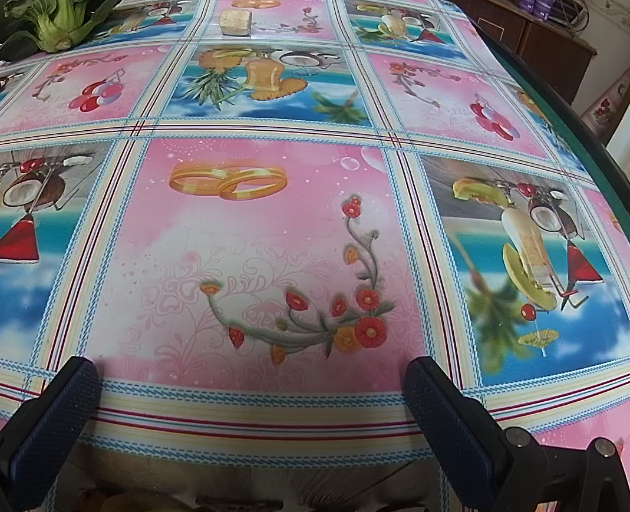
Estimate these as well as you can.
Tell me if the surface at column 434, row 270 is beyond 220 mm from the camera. no
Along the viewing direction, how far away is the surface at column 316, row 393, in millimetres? 112 mm
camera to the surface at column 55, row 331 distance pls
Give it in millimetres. 106 mm
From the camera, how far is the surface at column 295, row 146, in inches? 7.2 in
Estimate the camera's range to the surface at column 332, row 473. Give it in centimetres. 9.6 cm
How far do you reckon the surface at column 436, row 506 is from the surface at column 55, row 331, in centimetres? 14.6 cm
